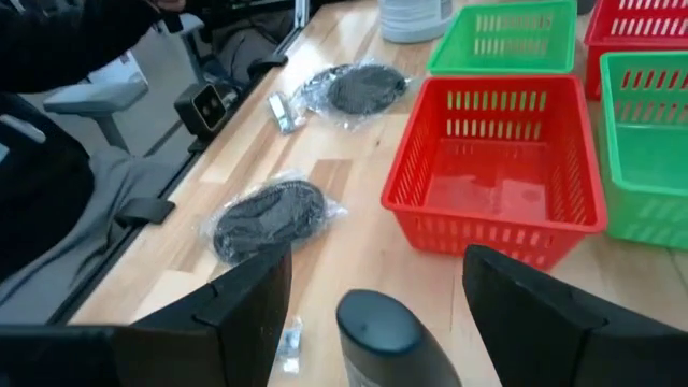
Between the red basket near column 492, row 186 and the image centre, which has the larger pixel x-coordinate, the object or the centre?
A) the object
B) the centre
A) the object
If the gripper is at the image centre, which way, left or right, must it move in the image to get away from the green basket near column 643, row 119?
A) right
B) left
B) left
